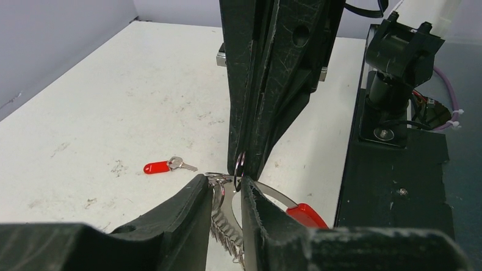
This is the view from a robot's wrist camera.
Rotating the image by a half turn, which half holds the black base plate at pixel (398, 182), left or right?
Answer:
left
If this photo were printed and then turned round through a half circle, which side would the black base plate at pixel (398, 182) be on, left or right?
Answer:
left
